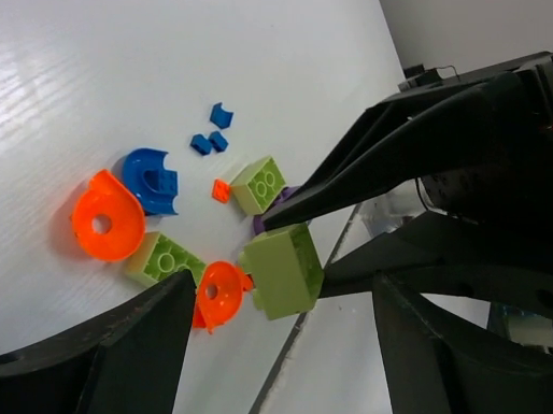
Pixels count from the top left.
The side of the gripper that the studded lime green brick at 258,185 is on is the left.
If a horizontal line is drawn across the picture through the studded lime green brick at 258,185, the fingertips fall below it.
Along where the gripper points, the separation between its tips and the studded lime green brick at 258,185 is 19.0 cm.
